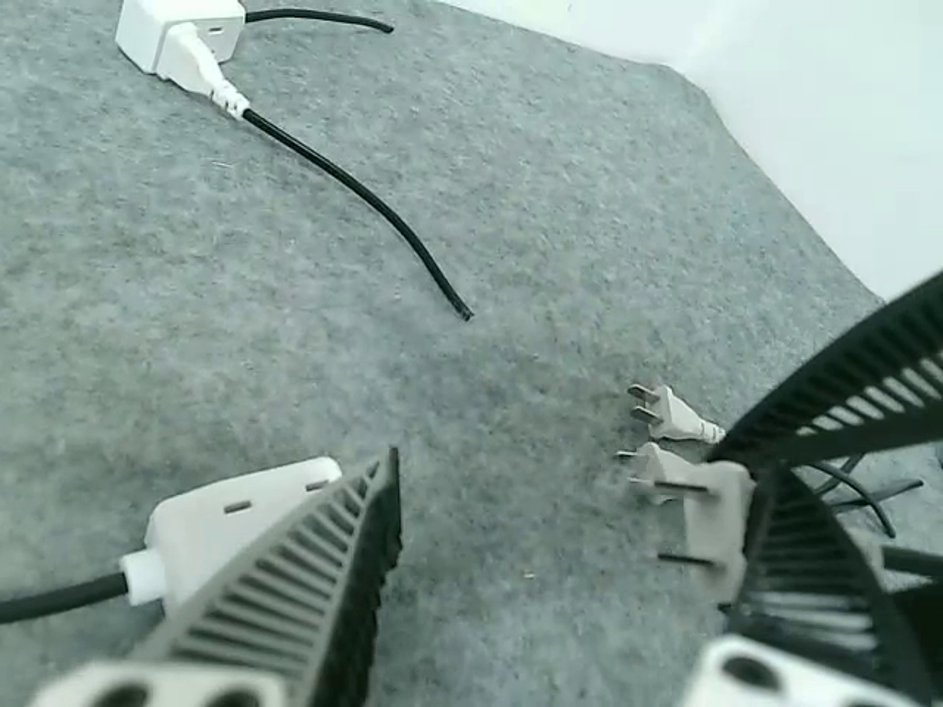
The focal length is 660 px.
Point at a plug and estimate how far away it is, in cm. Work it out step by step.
Position in the image: (669, 419)
Edge pixels: (629, 388), (695, 439)
Size in the image = √((695 - 629)² + (439 - 388)²) = 83 px
Physical size ≈ 3.8 cm
Distance = focal length × physical size / size in the image = 660 × 3.8 / 83 = 30.2 cm
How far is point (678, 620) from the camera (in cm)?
24.1
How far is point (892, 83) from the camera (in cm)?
57.3
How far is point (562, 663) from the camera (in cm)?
20.7
